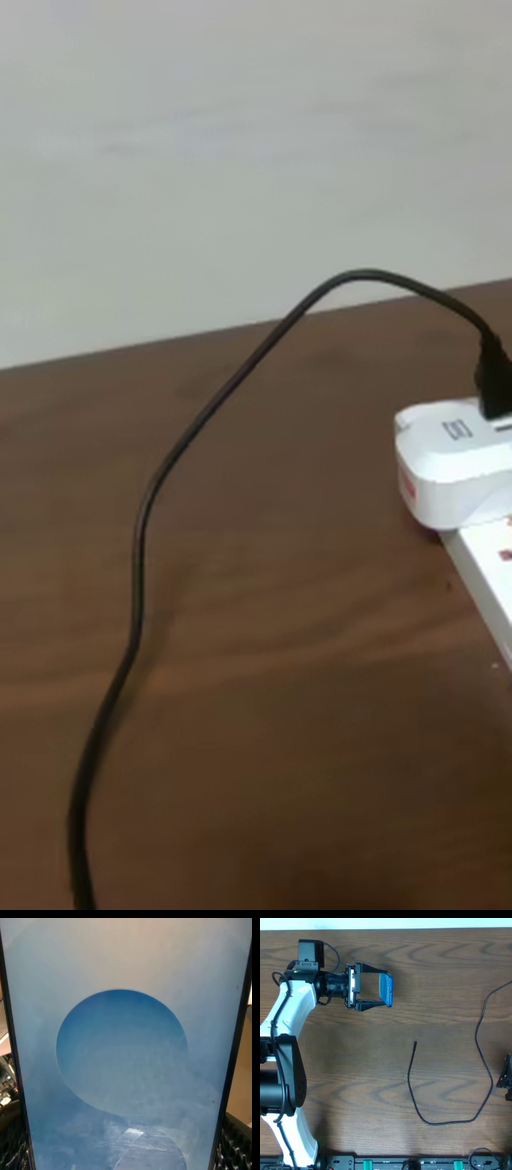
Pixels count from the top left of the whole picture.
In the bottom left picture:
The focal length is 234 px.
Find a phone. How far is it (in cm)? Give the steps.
Position in the image: (122, 1055)
Edge pixels: (11, 1040), (238, 1040)
Span in pixels = 238 - 11 = 227 px
Real span ~ 7.1 cm
Distance from the camera = focal length * real span / span in pixels = 234 * 7.1 / 227 = 7.3 cm
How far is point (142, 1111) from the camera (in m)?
0.082
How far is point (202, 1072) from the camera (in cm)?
7.6
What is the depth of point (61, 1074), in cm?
7.6
